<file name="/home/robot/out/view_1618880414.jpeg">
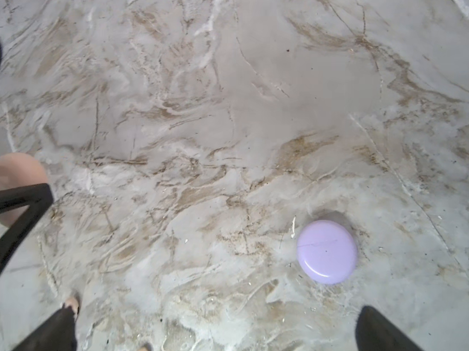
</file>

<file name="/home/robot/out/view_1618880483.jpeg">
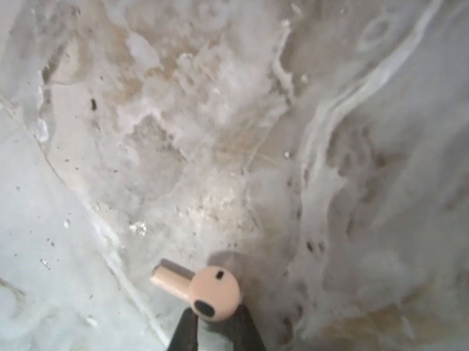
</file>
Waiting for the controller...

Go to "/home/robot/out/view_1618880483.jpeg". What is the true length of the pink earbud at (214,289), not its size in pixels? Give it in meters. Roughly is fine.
close to 0.03 m
